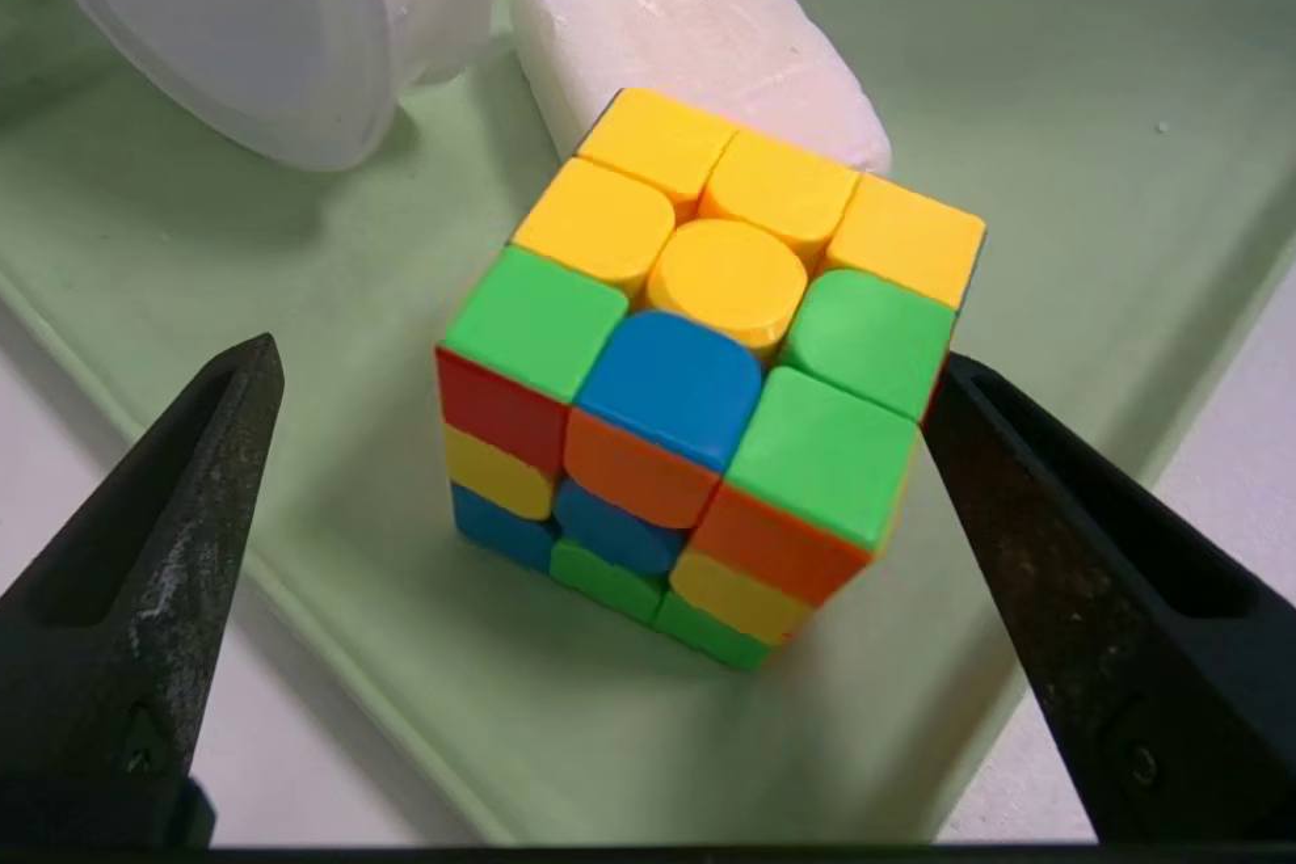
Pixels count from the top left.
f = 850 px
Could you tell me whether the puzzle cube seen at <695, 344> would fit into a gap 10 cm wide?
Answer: Yes
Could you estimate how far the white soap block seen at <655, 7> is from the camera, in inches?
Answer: 7.1 in
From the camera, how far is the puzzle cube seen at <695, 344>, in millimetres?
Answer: 100 mm
